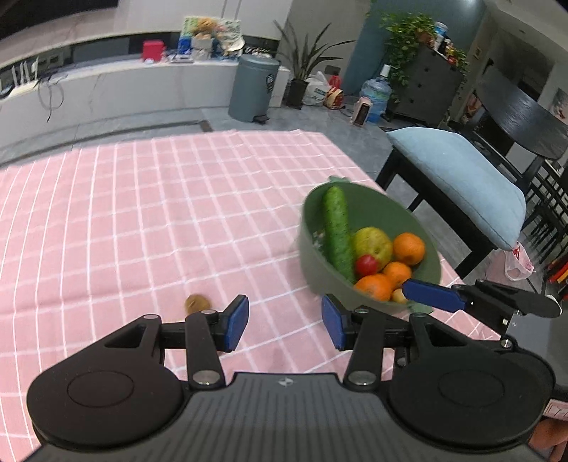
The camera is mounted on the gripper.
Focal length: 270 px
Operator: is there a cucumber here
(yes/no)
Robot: Yes
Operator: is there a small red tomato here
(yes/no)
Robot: Yes
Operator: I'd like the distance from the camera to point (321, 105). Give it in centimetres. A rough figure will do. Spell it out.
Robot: Two hundred five centimetres
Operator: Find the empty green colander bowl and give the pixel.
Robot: Empty green colander bowl not found
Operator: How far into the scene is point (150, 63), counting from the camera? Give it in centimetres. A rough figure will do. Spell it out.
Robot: One hundred thirteen centimetres
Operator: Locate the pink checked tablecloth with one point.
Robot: (142, 220)
